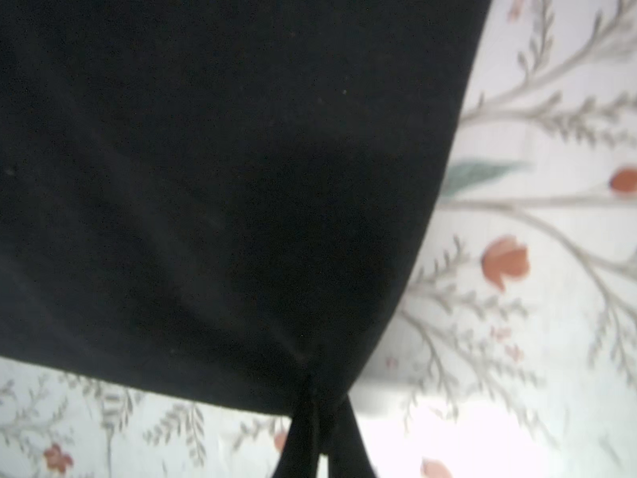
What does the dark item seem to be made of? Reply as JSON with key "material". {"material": "fabric"}
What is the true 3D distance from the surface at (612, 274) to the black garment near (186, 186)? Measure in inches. distance from the surface at (612, 274) to the black garment near (186, 186) is roughly 5.5 inches
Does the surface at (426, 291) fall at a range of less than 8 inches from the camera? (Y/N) Y
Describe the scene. A large piece of black cloth lies over a white surface printed with branches, leaves and reddish flowers. The dark tips of a gripper reach in from the bottom edge and meet the cloth near its corner. The image is slightly blurry, with a bright patch at the lower right.
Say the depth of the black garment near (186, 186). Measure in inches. Relative to the camera, the black garment near (186, 186) sits at a depth of 3.6 inches.
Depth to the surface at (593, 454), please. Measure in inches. The camera sees the surface at (593, 454) at a depth of 3.5 inches.
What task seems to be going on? The gripper seems to be grasping or handling a black cloth near its corner, perhaps to move or fold it.
